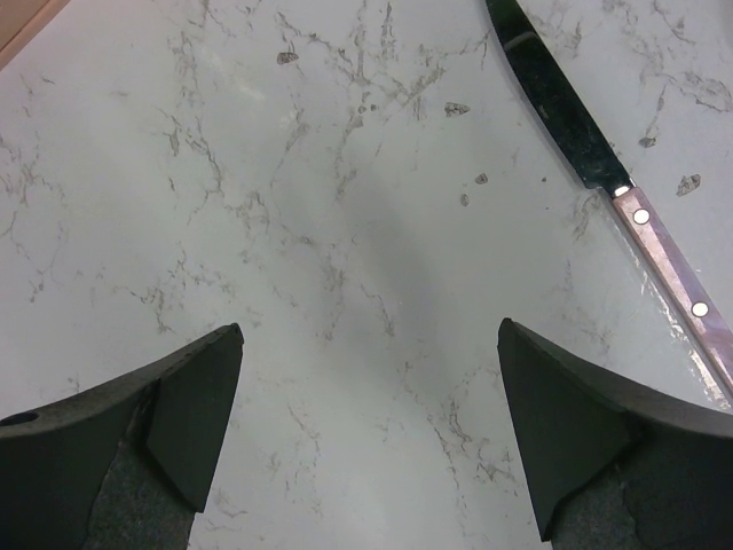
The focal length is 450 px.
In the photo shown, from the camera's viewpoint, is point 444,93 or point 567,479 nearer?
point 567,479

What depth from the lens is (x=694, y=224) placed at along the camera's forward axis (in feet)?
0.62

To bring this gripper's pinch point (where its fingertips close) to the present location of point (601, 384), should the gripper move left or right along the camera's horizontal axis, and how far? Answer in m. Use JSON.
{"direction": "right", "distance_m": 0.048}

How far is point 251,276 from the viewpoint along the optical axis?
0.758 ft

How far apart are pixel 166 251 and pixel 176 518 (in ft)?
0.55

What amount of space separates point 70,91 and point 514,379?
26.5 cm

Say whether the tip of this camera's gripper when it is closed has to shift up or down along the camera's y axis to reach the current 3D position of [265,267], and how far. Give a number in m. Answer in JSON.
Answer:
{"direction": "up", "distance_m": 0.023}

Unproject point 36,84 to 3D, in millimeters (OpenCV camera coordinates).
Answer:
(-184, -105, 243)

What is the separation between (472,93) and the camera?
0.20 metres

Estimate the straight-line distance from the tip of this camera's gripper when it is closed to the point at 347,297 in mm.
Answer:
74

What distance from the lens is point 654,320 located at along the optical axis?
197mm

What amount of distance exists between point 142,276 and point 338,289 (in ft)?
0.36

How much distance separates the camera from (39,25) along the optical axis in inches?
9.31

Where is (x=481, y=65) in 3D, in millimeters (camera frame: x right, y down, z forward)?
(49, -94, 199)

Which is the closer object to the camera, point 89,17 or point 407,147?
point 407,147

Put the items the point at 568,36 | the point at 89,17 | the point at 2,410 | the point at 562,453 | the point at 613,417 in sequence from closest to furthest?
the point at 613,417
the point at 562,453
the point at 568,36
the point at 89,17
the point at 2,410

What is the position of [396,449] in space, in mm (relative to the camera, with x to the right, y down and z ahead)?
(12, 87, 226)

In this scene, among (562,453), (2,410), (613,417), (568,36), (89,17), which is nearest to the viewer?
(613,417)

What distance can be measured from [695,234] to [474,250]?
0.306 feet

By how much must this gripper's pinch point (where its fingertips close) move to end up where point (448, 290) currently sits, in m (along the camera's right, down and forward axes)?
(0.037, -0.012, 0.064)

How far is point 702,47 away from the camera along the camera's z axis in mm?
183

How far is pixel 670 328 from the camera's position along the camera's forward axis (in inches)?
7.72

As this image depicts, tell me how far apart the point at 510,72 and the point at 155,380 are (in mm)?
186

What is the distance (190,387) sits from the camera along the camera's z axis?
10.7 centimetres

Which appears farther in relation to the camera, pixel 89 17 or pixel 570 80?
pixel 89 17

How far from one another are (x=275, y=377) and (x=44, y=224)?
15.9 centimetres

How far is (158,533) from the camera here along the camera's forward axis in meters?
0.09
